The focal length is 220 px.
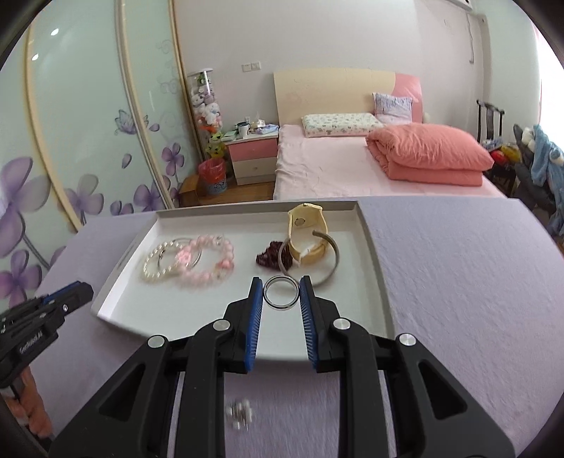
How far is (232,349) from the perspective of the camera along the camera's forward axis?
6.6cm

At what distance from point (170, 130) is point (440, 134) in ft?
6.401

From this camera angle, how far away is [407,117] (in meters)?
1.617

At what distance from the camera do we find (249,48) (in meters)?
1.490

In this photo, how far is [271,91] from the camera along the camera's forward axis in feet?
5.776

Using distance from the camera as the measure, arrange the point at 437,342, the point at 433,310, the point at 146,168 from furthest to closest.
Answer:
the point at 146,168
the point at 433,310
the point at 437,342

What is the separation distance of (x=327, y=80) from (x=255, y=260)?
78.52 inches

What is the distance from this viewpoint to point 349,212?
290 mm

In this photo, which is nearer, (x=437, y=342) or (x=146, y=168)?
(x=437, y=342)

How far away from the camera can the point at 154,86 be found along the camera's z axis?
1.222 m

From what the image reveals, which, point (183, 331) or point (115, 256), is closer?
point (183, 331)

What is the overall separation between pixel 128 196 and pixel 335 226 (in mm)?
1360

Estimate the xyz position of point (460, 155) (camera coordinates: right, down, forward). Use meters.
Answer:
(0.920, -0.379, 0.788)

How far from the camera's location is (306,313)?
0.295 ft

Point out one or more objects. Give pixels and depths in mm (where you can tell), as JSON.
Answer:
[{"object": "silver ring", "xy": [281, 298]}, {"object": "tray", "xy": [379, 282], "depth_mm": 188}]

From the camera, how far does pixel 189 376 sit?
0.047 m

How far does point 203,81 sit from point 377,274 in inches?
82.28

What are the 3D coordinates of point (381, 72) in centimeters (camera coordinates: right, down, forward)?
(95.4, -148.9, 150.1)
